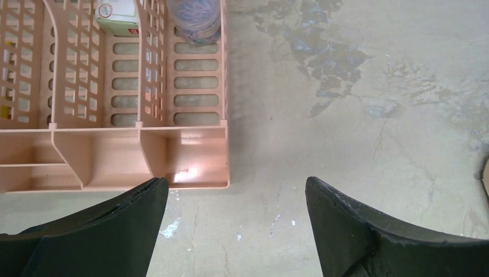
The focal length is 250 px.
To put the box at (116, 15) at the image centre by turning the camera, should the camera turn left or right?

Left

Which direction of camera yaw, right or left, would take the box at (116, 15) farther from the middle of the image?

Right

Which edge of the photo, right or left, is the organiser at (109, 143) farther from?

Right

